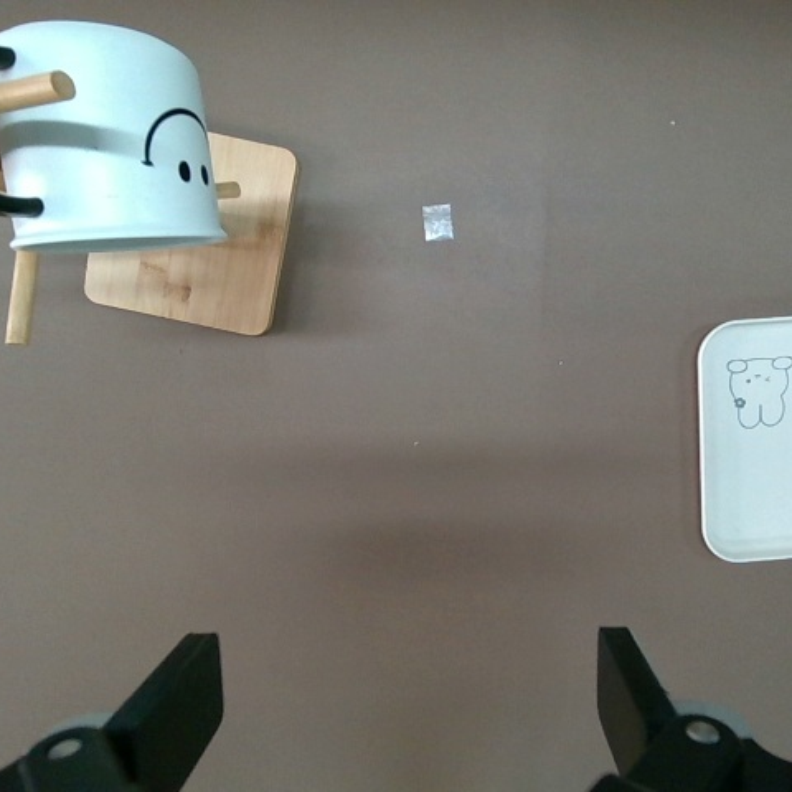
Input: How far to the side of the end effector does the cup lie, in mm?
Output: 137 millimeters left
Input: Tell me which way, left or right, the TCP should go for the black loop handle.
Output: left
Input: Along the gripper frame's vertical axis, how far is the black loop handle from where the gripper points, in mm?
Output: 193 millimeters up
Input: To aim at the cup, must I shift up or down in what my camera sees?
Output: up
